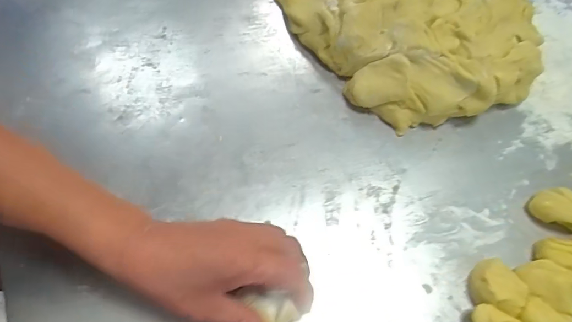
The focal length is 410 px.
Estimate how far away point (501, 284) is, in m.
0.33
